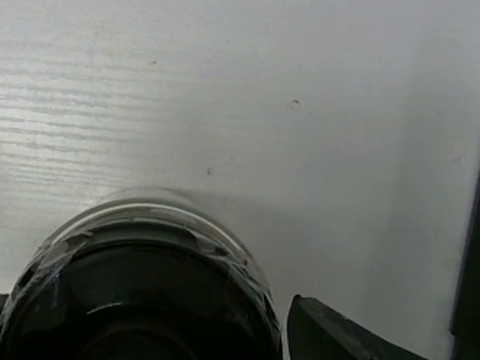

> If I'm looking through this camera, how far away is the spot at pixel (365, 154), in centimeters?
22.1 cm
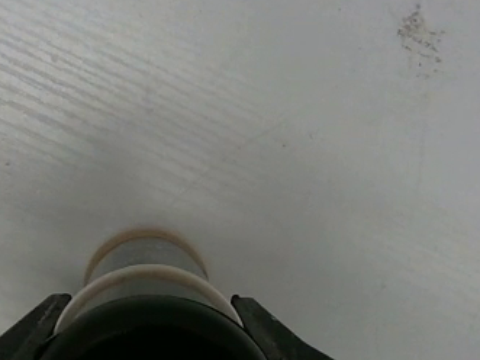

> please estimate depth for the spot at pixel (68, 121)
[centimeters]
17.5 cm
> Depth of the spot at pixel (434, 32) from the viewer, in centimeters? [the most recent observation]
20.2 cm
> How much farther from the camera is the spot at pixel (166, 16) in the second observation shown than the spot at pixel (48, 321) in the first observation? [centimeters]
8.3 cm
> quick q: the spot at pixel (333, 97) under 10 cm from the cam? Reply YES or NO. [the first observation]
NO
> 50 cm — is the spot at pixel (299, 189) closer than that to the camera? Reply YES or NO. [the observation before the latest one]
YES
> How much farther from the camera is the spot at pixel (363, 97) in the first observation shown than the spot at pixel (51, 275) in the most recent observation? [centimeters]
4.4 cm
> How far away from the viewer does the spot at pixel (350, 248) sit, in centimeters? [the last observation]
19.9 cm
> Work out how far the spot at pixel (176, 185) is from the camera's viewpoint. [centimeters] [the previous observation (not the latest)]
21.0 cm
